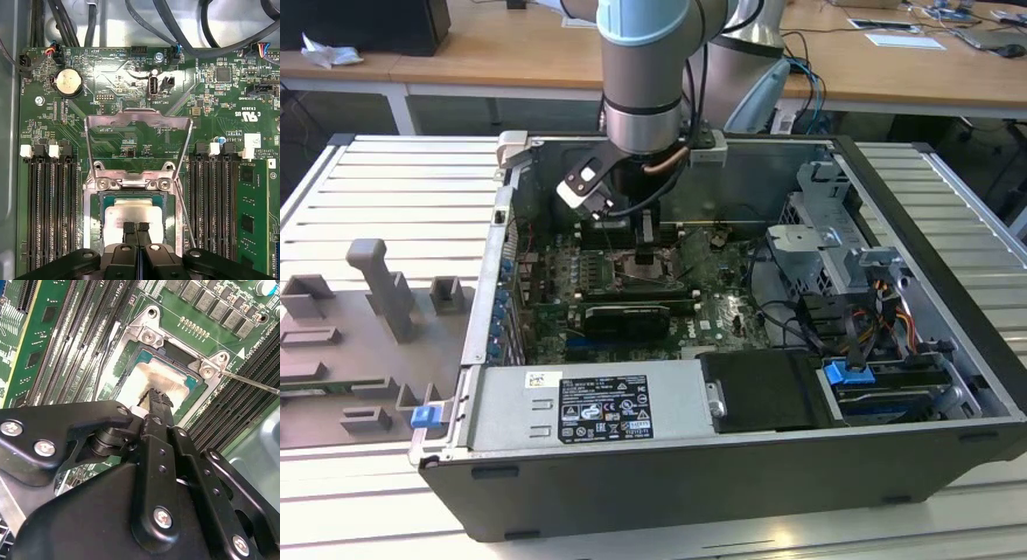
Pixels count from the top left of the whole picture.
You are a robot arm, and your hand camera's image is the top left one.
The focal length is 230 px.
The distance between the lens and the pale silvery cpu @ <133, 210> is 6.7in.
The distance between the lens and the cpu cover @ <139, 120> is 6.8in.
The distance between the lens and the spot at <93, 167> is 6.9in.
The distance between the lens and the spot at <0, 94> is 6.1in.
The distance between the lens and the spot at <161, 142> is 7.2in.
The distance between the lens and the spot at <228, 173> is 7.1in.
